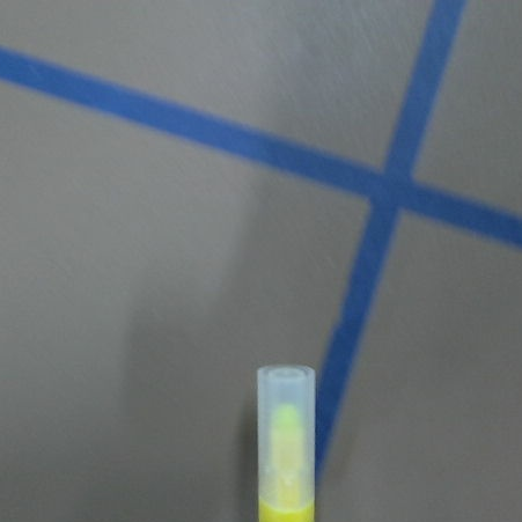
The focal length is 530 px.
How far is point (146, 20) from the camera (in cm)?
19.5
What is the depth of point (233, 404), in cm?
19.8
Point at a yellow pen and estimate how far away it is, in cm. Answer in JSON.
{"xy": [285, 387], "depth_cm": 14.6}
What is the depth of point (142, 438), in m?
0.199
